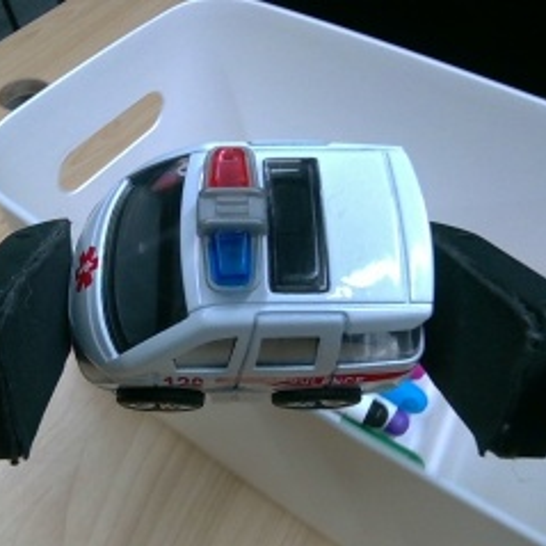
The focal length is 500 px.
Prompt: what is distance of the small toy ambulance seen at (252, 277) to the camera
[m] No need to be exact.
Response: approx. 0.08 m

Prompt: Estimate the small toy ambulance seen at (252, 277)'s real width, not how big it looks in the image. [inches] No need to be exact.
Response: approx. 2 in

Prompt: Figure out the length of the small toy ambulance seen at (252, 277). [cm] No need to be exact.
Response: approx. 7 cm

